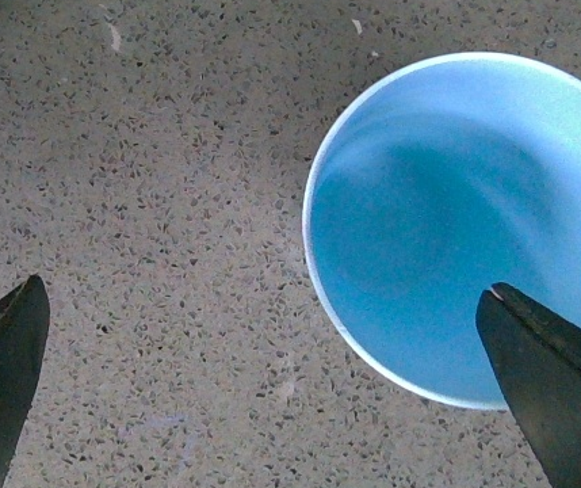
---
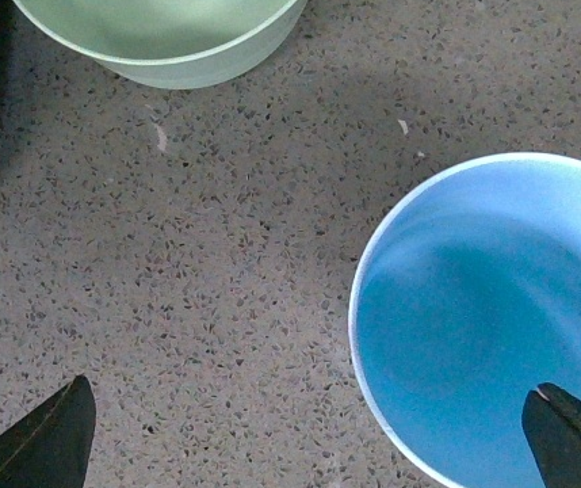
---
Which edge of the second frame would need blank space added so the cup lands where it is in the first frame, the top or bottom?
bottom

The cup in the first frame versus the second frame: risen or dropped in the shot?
risen

